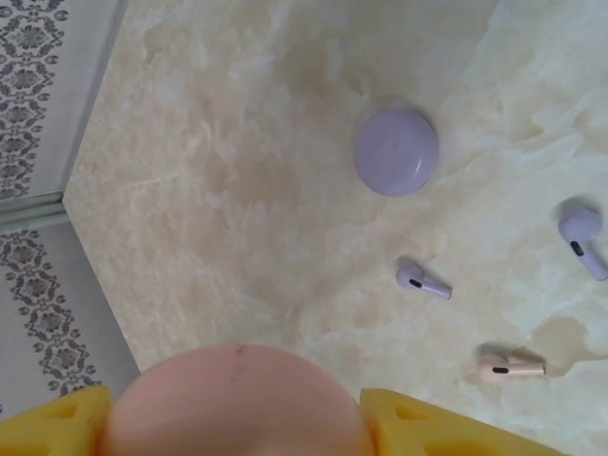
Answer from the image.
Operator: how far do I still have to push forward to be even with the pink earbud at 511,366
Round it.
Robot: Around 0.12 m to go.
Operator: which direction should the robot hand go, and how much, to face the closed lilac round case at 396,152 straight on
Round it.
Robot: Slide 0.09 m to the right and 0.00 m up.
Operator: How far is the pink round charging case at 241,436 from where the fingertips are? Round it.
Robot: Around 0.02 m, I'd say.
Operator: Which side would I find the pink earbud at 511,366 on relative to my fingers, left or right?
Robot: Right!
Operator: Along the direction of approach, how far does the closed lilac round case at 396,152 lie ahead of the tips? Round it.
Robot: 0.18 m along the approach axis.
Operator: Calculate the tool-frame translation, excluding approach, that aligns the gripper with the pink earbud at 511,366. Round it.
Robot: To center the pink earbud at 511,366 on the tool axis, the gripper moves 0.15 m to the right and 0.09 m down.
